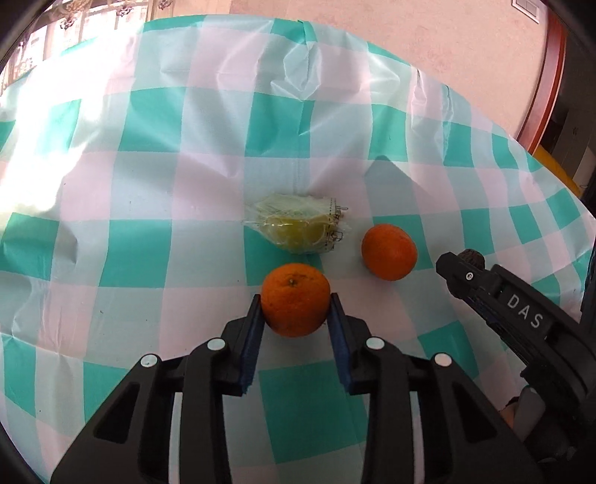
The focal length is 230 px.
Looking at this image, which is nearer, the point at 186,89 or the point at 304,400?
the point at 304,400

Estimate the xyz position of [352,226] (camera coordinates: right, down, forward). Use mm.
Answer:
(48, -16, 192)

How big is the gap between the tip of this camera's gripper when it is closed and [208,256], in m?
0.070

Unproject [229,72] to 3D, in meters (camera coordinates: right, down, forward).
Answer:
(-0.052, -0.133, 0.135)

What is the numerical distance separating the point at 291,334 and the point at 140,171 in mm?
160

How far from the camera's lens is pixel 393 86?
0.168 metres

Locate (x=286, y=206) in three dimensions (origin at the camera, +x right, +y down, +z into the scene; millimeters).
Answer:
(-7, -24, 145)

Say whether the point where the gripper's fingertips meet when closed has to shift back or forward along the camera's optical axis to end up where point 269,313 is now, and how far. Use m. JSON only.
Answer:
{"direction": "back", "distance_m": 0.029}

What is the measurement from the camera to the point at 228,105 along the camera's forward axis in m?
0.150

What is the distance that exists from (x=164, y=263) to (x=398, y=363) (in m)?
0.150

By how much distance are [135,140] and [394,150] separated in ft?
0.770

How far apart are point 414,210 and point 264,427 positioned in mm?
217

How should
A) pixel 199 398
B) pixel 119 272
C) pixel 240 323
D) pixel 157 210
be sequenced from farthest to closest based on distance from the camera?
pixel 157 210, pixel 119 272, pixel 240 323, pixel 199 398

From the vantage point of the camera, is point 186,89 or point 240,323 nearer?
point 240,323

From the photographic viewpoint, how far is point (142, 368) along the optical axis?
5.7 centimetres

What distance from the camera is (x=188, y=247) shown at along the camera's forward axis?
0.152 m

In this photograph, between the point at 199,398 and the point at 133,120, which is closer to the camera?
the point at 199,398

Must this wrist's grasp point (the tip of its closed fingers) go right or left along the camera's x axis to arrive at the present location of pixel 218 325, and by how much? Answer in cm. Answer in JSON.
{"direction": "left", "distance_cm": 4.6}

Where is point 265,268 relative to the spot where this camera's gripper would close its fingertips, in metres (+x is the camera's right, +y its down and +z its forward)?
(-0.021, -0.019, 0.026)

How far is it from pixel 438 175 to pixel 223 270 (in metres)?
0.235

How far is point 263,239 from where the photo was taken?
17.2 centimetres

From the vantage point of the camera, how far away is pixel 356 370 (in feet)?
0.219

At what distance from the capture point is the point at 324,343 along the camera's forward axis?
128mm

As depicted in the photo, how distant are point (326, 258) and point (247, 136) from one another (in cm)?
11.6

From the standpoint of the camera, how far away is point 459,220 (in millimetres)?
203

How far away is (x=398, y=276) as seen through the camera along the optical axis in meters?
0.156

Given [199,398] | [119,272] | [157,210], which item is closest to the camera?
[199,398]
